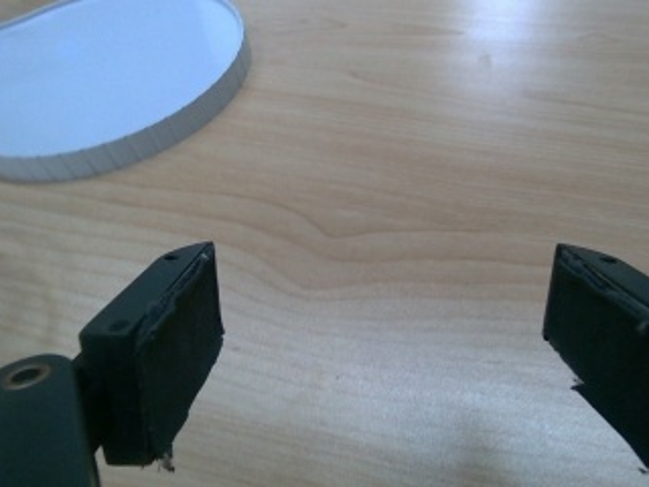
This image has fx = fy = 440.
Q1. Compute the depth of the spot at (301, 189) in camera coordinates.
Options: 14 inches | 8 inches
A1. 8 inches

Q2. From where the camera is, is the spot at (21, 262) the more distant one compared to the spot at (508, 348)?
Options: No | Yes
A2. Yes

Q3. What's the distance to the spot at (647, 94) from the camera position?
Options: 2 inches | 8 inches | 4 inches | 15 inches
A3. 8 inches

